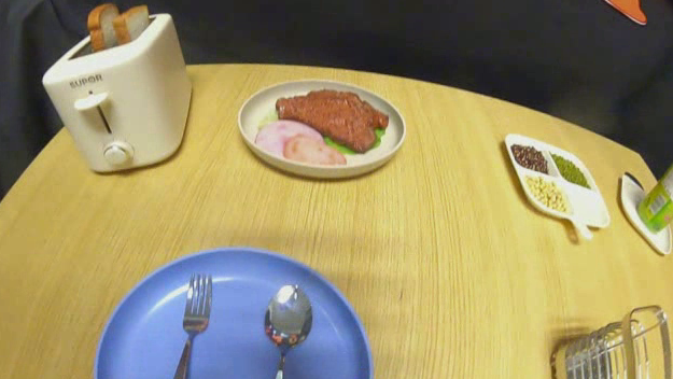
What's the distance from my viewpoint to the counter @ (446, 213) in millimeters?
approximately 371 mm
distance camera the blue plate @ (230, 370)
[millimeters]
approximately 219 mm
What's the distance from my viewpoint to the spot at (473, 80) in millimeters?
approximately 650 mm
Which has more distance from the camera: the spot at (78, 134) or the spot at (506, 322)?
the spot at (78, 134)
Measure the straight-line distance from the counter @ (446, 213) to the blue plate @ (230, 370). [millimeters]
approximately 277 mm
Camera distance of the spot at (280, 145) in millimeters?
approximately 411 mm
